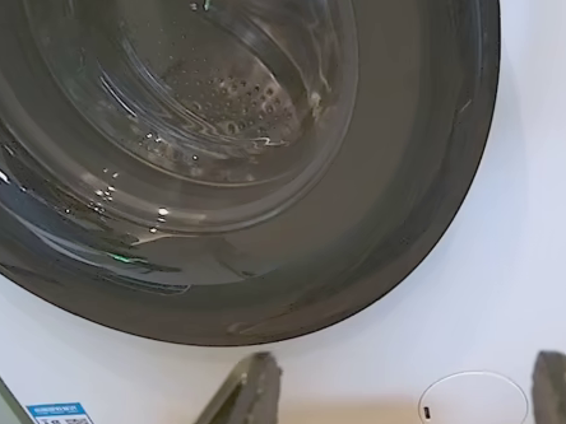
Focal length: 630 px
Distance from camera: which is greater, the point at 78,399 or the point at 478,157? point at 78,399
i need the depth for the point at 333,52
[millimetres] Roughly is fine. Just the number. 474
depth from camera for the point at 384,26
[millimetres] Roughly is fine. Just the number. 436
